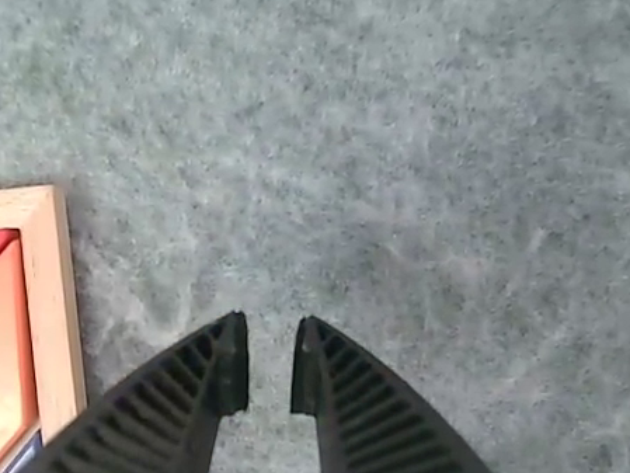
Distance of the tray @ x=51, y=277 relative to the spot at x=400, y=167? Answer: ~9.8 cm
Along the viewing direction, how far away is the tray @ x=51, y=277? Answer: ~16.2 cm
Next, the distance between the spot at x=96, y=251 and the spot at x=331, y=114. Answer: ~7.5 cm
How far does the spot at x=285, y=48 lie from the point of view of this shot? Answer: ~17.7 cm
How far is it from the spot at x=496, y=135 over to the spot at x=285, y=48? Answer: ~6.4 cm
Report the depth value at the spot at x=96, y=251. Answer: ~17.1 cm
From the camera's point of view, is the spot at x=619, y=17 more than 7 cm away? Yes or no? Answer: yes
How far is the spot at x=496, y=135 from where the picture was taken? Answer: ~18.1 cm
